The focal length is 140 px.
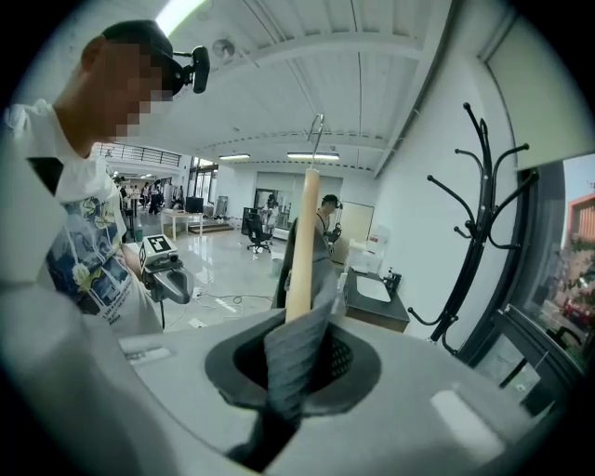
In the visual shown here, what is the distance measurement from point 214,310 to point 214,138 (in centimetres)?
398.4

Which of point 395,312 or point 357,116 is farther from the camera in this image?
point 357,116

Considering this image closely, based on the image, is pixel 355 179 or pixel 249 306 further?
pixel 355 179

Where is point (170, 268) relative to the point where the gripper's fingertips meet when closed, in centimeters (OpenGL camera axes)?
(-30.4, -2.2, -16.2)

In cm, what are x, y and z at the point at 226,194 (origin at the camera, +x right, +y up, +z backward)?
(-279.1, 165.5, -496.2)

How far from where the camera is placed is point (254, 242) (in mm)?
3412

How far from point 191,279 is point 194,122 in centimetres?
361.4

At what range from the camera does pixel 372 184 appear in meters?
3.566

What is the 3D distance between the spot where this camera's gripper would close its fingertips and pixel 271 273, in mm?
2621

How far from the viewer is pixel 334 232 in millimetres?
2898

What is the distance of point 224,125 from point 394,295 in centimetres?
398.6

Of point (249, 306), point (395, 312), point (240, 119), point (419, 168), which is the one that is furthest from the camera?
point (240, 119)

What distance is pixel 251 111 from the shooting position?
1.854m

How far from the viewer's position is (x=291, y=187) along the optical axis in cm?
437.7

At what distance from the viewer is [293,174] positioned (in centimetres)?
432.6

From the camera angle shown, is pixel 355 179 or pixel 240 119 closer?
pixel 240 119

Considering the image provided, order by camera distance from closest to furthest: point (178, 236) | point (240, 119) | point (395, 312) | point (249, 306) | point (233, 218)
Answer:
point (395, 312), point (249, 306), point (240, 119), point (178, 236), point (233, 218)

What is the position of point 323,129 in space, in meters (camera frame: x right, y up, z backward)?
(0.481, 2.047, -2.261)

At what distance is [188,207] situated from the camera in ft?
11.215

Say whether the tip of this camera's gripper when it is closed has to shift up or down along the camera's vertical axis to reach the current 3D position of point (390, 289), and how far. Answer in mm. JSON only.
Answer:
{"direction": "down", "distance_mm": 429}

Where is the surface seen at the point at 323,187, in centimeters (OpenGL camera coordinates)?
(76.8, 152.1, -407.9)

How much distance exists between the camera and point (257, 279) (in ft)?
7.584

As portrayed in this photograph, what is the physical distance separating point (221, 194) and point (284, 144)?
11.404ft

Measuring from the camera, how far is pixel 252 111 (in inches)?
73.18

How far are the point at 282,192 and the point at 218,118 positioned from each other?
9.183 feet

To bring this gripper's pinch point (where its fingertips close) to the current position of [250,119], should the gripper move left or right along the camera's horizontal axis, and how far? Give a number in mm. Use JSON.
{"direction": "left", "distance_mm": 903}

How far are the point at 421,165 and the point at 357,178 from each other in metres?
2.795
